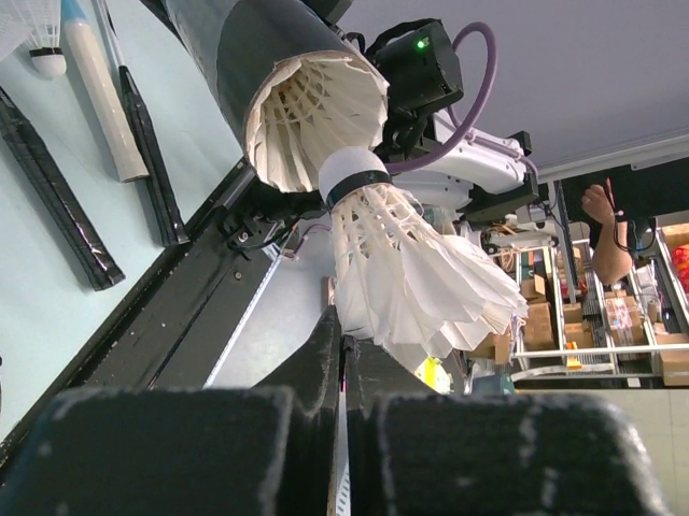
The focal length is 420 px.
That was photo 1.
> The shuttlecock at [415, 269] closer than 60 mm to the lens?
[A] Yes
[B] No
[B]
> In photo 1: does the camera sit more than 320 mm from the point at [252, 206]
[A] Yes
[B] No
[A]
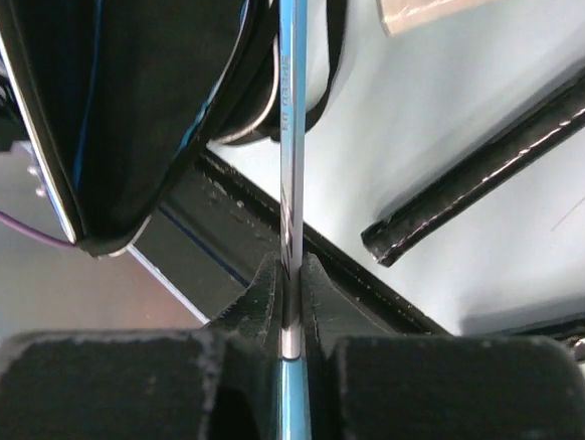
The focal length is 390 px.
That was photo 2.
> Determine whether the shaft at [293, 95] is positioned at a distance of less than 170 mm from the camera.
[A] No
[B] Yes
[B]
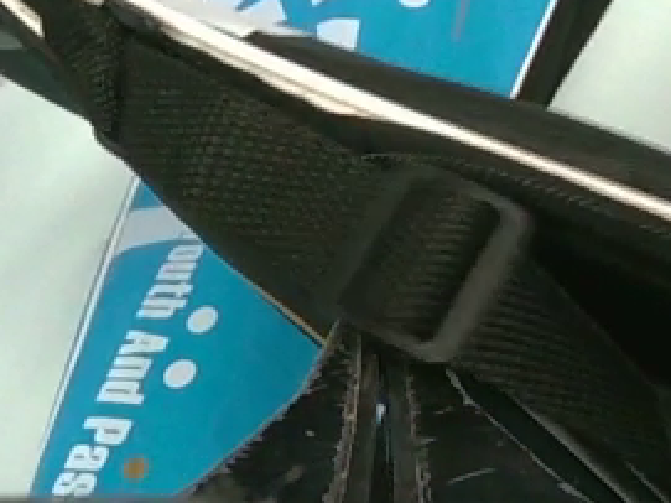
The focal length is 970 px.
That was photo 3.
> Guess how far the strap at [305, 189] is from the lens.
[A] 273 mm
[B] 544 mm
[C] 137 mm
[C]
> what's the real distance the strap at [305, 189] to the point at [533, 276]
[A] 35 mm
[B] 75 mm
[A]
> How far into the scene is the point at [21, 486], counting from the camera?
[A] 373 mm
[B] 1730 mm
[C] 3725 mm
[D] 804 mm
[A]
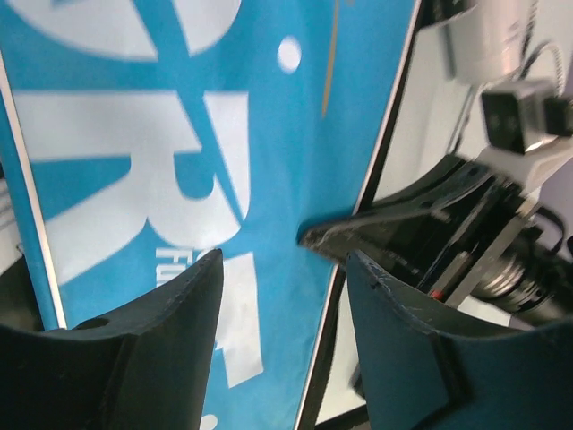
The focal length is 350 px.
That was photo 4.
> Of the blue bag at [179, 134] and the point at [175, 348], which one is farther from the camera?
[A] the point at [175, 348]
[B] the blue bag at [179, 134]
[B]
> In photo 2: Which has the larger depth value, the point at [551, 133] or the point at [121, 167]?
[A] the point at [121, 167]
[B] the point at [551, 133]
[A]
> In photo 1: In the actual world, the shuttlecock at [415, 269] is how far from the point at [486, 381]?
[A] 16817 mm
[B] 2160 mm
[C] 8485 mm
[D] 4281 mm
[D]
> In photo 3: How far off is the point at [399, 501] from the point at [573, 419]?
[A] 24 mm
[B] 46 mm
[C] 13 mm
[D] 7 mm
[B]
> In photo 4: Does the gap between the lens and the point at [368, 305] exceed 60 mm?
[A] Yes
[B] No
[A]
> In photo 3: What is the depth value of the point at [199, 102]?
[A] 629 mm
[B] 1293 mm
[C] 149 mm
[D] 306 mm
[C]
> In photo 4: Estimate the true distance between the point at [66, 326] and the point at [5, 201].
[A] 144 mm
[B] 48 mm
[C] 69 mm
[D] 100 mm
[C]
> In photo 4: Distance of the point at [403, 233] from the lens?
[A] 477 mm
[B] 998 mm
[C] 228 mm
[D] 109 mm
[C]
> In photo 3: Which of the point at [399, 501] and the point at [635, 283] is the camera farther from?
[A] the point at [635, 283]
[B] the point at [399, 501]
[A]
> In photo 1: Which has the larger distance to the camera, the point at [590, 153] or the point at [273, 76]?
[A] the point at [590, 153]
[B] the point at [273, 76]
[A]
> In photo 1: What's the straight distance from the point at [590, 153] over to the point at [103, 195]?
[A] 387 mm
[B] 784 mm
[B]
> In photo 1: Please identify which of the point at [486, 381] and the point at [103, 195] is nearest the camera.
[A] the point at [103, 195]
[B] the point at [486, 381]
[A]
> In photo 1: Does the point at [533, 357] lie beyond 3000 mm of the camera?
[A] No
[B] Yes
[B]
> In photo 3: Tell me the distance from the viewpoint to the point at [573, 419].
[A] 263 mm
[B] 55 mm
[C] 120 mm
[C]
